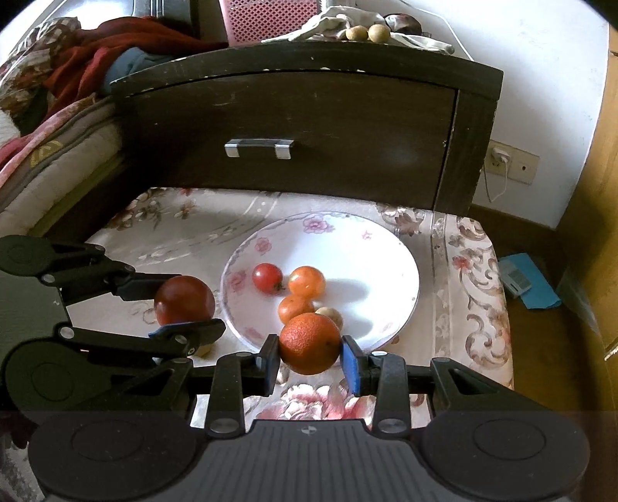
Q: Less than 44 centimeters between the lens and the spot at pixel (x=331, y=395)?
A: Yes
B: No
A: A: Yes
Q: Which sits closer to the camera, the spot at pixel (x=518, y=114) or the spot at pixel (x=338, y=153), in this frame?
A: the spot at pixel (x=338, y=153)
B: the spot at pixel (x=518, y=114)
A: A: the spot at pixel (x=338, y=153)
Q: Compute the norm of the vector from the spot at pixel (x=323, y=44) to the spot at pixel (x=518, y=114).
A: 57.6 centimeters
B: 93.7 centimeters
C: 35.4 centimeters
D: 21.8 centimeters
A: A: 57.6 centimeters
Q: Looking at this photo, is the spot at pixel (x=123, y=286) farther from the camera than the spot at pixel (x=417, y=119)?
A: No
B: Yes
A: A: No
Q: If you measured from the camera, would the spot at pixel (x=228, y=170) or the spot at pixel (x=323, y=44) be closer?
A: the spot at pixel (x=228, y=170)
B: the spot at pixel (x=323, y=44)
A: B: the spot at pixel (x=323, y=44)
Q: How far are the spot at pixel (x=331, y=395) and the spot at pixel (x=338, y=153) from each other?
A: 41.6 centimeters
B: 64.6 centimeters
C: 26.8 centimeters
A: C: 26.8 centimeters
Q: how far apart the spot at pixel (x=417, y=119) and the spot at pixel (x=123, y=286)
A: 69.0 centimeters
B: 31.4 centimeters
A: B: 31.4 centimeters
